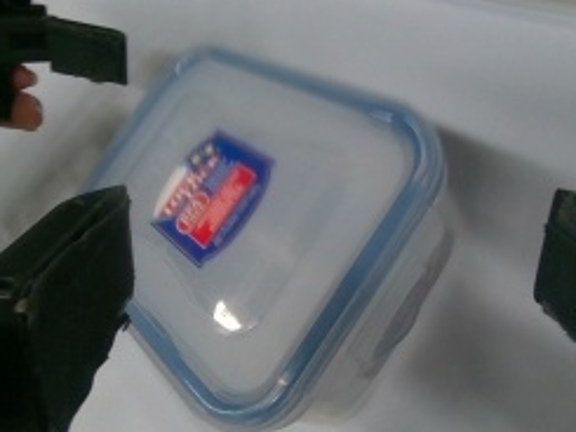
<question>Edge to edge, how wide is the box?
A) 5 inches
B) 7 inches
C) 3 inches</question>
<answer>A) 5 inches</answer>
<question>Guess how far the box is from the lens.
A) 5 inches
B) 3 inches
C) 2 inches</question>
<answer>A) 5 inches</answer>
